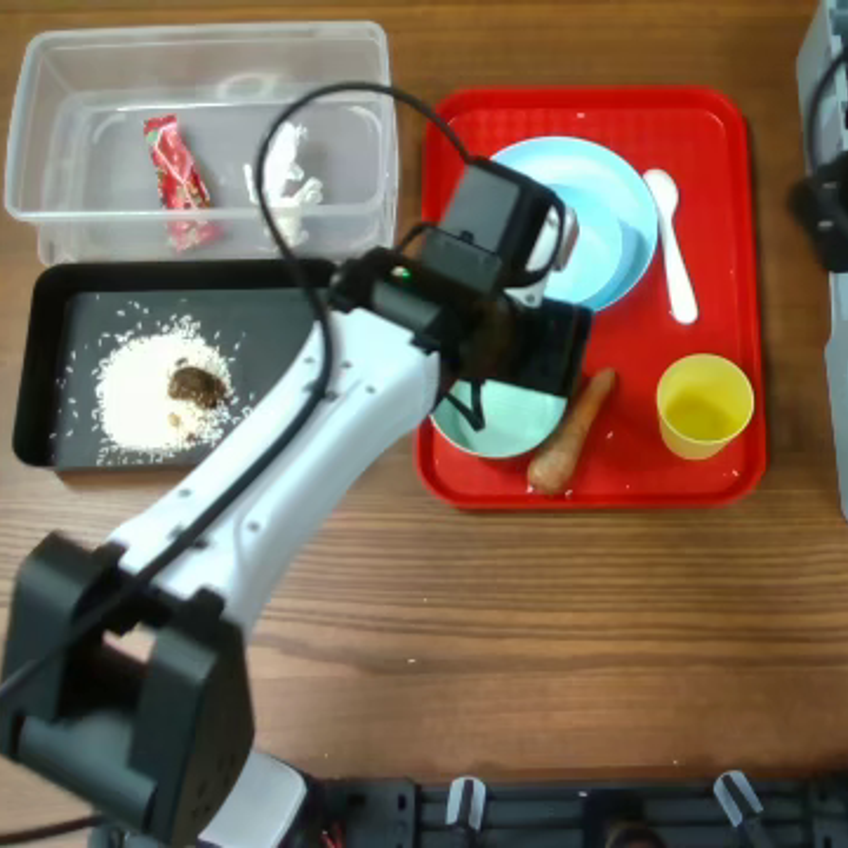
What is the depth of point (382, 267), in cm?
56.7
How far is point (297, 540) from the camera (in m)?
0.489
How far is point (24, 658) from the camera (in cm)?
43.5
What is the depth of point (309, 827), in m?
0.693
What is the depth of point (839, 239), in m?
0.597
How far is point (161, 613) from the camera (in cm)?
44.8
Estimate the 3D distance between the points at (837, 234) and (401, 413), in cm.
25.8
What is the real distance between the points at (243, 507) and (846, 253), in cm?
35.3
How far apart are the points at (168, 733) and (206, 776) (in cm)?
3.4
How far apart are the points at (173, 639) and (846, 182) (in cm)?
40.7
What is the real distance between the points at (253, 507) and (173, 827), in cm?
13.4
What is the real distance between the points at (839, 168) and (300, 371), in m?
0.307
